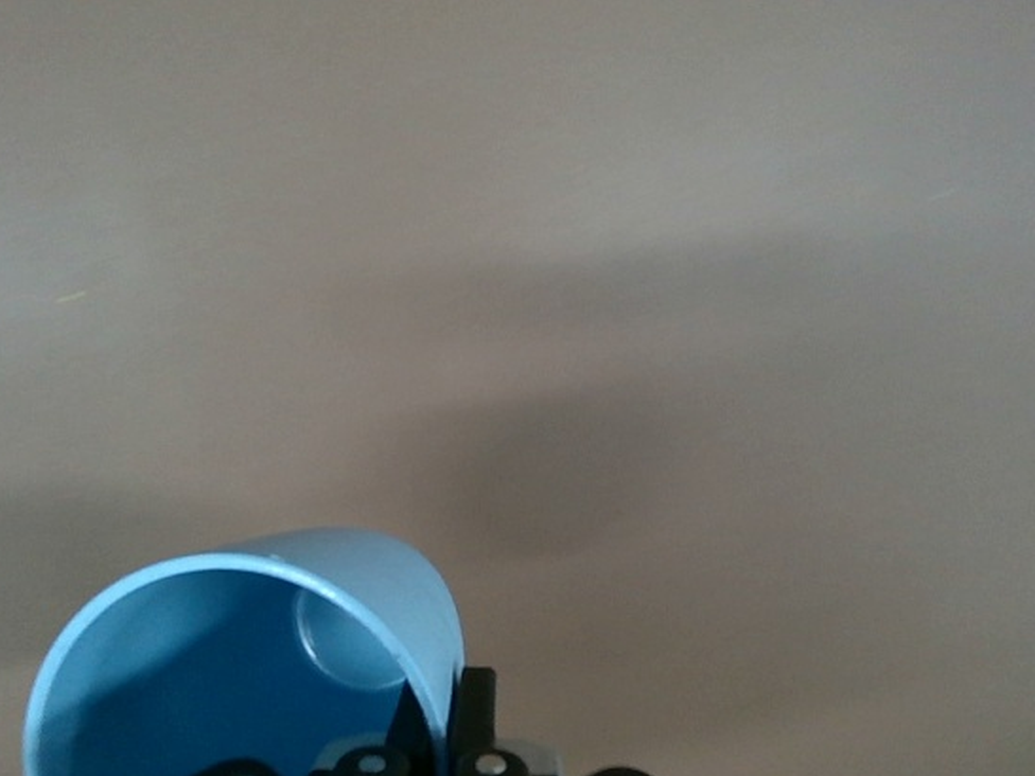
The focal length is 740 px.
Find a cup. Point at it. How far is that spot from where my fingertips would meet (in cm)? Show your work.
Where the fingertips would meet: at (450, 737), depth ≈ 16.4 cm
Cup: at (243, 661), depth ≈ 19.0 cm
Ahead = object depth - fingertip depth = 19.0 - 16.4 = 2.6 cm
Right of the fingertips ≈ -5.5 cm
Down from the fingertips ≈ -1.0 cm
Straight-line distance = √(ahead² + right² + down²) = √(2.6² + (-5.5)² + (-1.0)²) = 6.2 cm
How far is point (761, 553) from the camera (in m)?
0.418
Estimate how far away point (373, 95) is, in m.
0.317
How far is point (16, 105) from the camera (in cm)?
28.6
